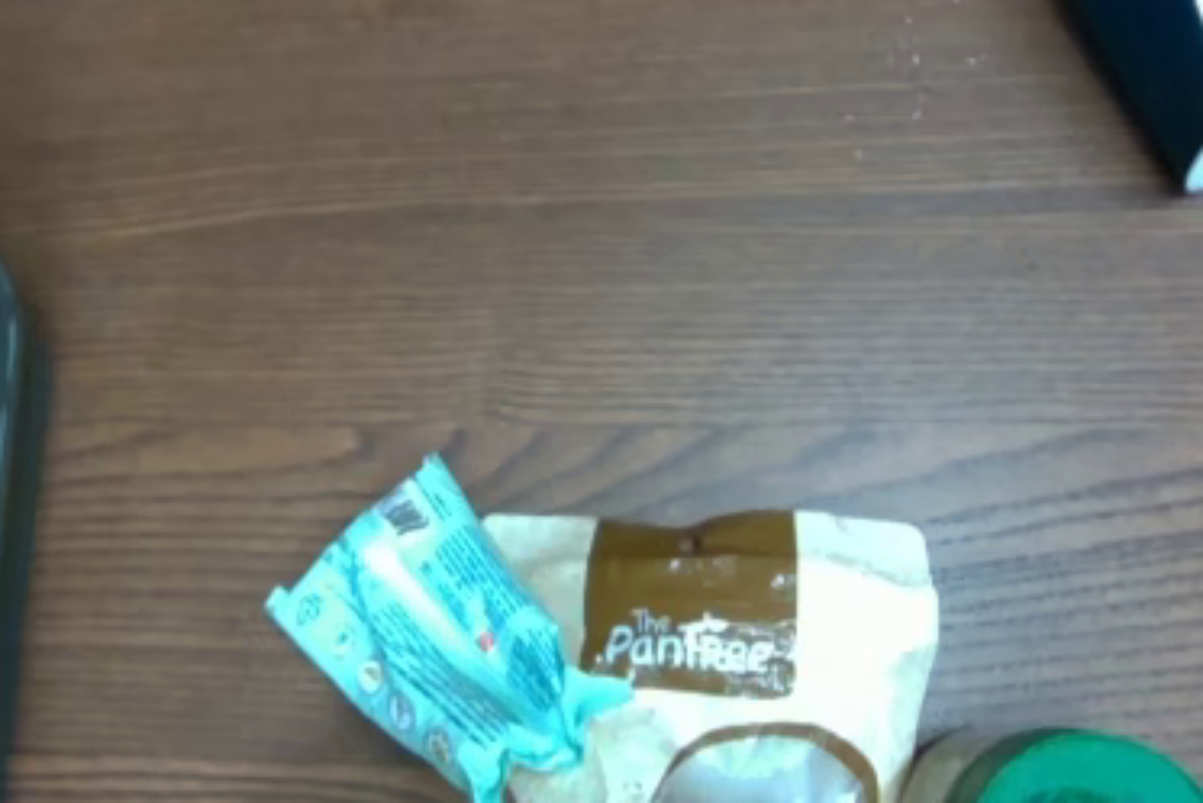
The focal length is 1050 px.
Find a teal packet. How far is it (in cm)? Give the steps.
Pixel: (411, 617)
Edge pixels: (378, 723), (523, 589)
Apparent size = √((523 − 378)² + (723 − 589)²) = 197 px
True size ≈ 6.4 cm
Distance = focal length × true size / apparent size = 1050 × 6.4 / 197 = 34.1 cm
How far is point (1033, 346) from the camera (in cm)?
37.2
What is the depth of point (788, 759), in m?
0.331
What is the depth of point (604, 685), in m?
0.308
